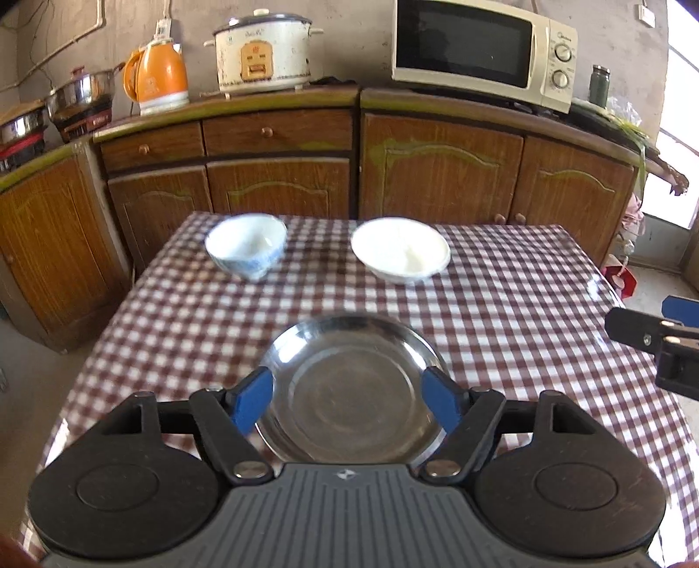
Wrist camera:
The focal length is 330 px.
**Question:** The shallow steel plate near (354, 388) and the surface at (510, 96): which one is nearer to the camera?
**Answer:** It looks like the shallow steel plate near (354, 388) is nearer.

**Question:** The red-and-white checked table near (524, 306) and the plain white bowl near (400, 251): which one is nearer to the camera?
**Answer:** It looks like the red-and-white checked table is nearer.

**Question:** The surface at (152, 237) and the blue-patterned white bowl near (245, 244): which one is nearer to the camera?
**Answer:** It looks like the blue-patterned white bowl near (245, 244) is nearer.

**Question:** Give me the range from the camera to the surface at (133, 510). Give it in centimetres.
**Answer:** That's 4.0 centimetres.

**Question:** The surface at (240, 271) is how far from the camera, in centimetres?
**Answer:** The depth is 46.9 centimetres.

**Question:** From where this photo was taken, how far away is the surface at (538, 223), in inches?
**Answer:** Somewhere near 28.8 inches.

